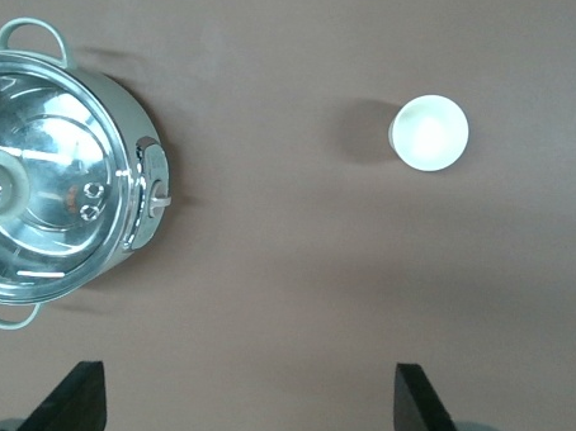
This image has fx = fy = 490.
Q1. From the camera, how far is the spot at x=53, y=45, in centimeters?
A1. 57.0 cm.

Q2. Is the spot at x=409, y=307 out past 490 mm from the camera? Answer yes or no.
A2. Yes.

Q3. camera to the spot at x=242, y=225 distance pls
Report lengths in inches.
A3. 23.9 in.

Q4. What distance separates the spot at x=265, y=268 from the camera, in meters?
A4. 0.615 m.

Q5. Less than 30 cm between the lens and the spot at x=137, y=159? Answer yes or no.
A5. No.

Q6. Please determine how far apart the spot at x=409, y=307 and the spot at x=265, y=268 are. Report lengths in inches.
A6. 7.3 in.

